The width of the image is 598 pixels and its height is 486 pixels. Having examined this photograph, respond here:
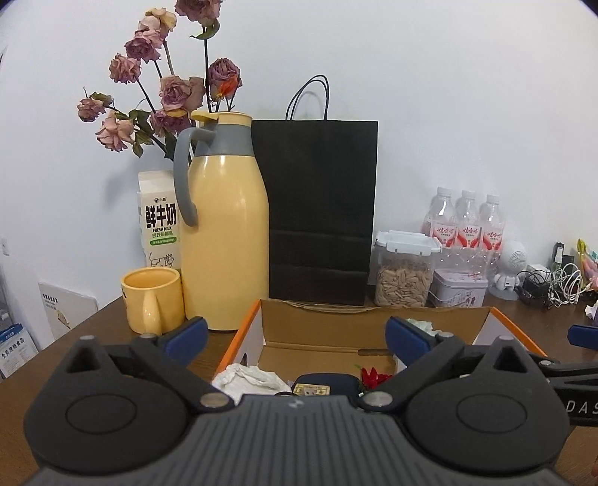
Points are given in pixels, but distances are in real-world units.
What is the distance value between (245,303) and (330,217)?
20.8 cm

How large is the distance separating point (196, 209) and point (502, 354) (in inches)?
13.68

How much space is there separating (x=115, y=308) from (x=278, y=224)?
1.123ft

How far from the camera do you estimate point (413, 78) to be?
491 millimetres

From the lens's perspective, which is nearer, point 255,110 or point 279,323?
point 279,323

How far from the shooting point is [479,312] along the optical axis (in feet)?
1.059

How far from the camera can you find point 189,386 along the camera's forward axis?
0.207ft

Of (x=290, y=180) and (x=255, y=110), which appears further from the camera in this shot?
(x=255, y=110)

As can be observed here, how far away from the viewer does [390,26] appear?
0.461 m

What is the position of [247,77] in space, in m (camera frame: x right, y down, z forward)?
(-0.113, -0.390, 0.538)

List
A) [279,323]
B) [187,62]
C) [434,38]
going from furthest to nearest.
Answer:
[187,62] → [434,38] → [279,323]

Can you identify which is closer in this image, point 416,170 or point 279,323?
point 279,323

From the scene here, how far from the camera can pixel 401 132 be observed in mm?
529

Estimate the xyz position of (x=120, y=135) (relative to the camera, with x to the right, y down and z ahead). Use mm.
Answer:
(-303, -196, 379)

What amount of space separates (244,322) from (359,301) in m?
0.275

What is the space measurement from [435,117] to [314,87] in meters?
0.274

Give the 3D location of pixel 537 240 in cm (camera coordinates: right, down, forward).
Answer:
(63.2, -2.5, 53.0)

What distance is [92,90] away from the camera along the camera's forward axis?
1.909 ft

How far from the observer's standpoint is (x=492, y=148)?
0.501m

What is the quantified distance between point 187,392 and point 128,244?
0.764 metres

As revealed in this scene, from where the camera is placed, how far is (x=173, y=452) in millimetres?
39

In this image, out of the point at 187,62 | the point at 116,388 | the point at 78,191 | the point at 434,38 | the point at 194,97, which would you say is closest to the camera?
the point at 116,388

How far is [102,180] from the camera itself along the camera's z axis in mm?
648
